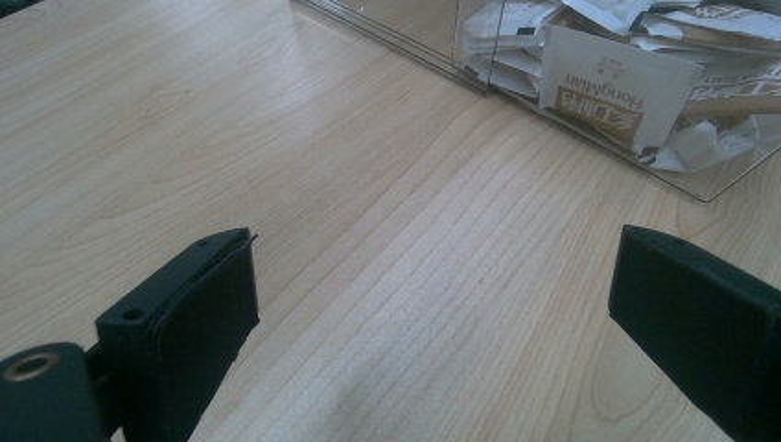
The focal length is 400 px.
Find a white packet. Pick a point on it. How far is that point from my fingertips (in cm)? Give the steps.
Where the fingertips would meet: at (424, 247), depth: about 11.4 cm
White packet: at (619, 87), depth: about 18.9 cm
Ahead = object depth - fingertip depth = 18.9 - 11.4 = 7.5 cm
Right of the fingertips: about 9.9 cm
Down from the fingertips: about -7.1 cm
Total distance = sqrt(ahead^2 + right^2 + down^2) = sqrt(7.5^2 + 9.9^2 + (-7.1)^2) = 14.3 cm
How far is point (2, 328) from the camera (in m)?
0.174
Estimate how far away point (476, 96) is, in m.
0.247
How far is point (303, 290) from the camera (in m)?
0.181
